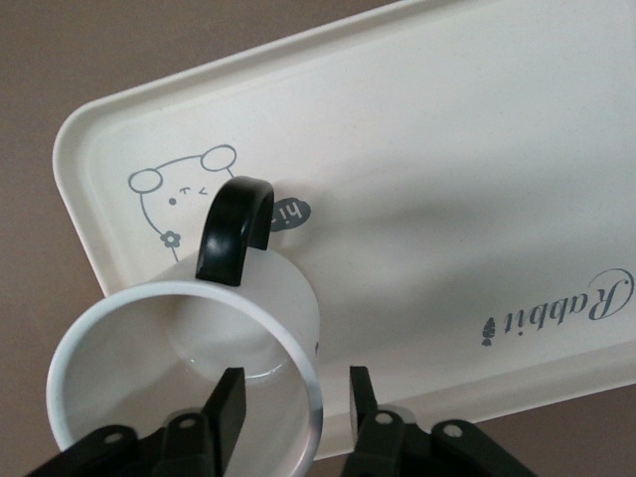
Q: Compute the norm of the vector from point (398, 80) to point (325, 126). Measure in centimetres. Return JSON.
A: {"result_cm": 4.2}
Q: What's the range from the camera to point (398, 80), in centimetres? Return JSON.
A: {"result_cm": 18.9}
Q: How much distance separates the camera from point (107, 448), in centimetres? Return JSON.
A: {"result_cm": 10.2}
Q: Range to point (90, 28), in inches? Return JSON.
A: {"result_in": 7.4}
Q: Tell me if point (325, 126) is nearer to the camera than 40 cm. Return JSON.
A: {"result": true}
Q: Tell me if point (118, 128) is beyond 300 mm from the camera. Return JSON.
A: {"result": false}
